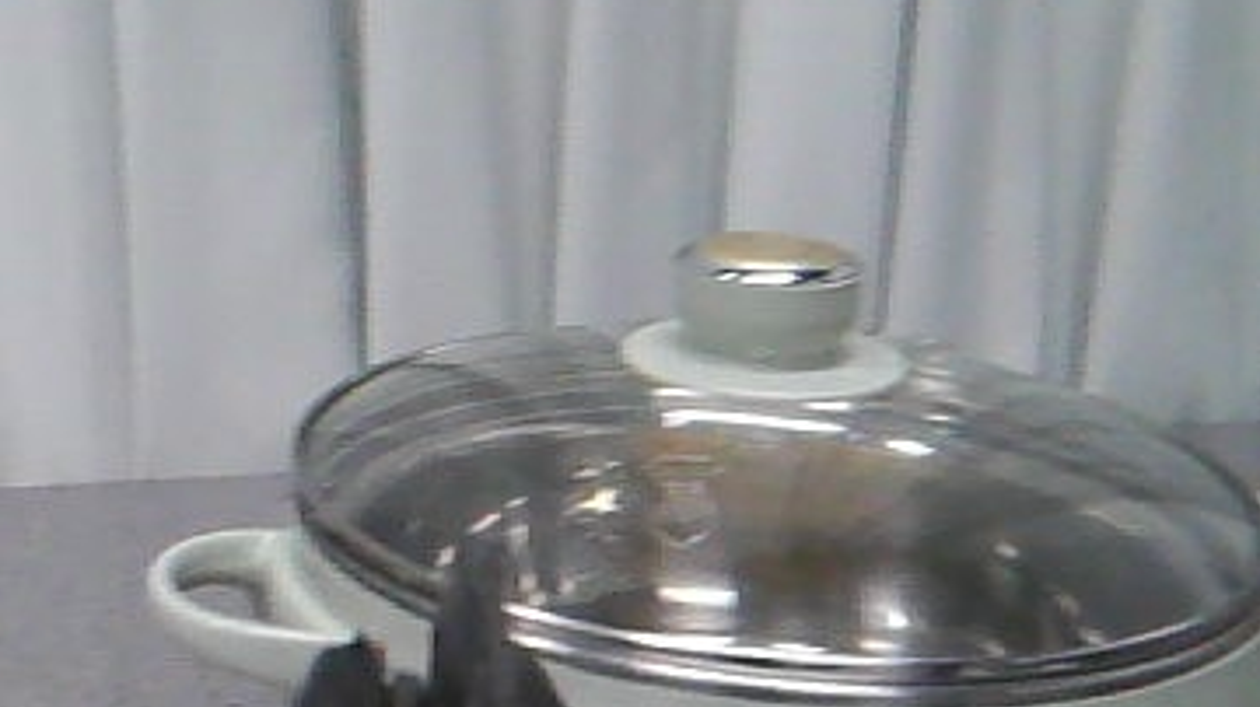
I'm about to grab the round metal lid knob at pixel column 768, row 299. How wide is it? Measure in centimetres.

4.3 cm

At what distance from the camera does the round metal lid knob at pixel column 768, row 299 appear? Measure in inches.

16.0 in

